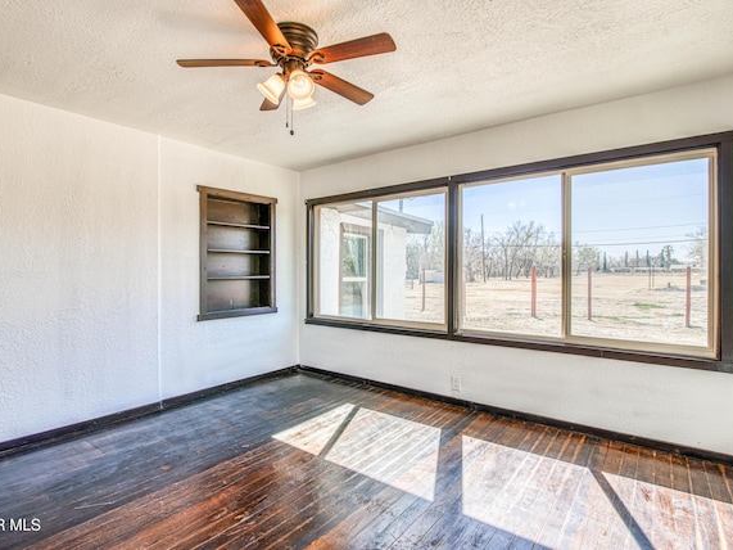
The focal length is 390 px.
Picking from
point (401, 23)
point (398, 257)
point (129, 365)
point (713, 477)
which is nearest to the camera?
point (401, 23)

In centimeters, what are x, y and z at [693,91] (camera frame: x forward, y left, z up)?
(276, -231, 129)

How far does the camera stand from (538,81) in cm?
271

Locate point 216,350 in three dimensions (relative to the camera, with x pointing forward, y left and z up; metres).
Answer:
(4.24, 1.65, -0.83)

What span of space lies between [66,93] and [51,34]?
2.71 feet

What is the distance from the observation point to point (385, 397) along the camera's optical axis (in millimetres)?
4061

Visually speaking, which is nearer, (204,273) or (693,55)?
(693,55)

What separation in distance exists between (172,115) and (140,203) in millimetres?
926

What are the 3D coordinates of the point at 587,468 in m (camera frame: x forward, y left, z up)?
(2.61, -1.47, -1.29)

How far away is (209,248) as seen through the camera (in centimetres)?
428

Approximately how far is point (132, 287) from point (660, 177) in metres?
4.50

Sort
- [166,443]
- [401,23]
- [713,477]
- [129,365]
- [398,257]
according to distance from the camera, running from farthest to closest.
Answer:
[398,257] > [129,365] > [166,443] > [713,477] > [401,23]

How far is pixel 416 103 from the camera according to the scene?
3.04m

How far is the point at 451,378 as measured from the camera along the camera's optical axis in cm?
384

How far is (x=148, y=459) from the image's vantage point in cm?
275

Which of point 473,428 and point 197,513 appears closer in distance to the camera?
point 197,513

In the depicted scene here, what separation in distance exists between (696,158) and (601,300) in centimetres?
120

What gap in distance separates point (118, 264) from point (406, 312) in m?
2.86

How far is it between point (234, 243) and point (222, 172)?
0.82 m

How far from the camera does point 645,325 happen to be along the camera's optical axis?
9.95 ft

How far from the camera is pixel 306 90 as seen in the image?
2.06 m

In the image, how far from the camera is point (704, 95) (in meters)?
2.73

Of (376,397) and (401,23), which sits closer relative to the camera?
(401,23)
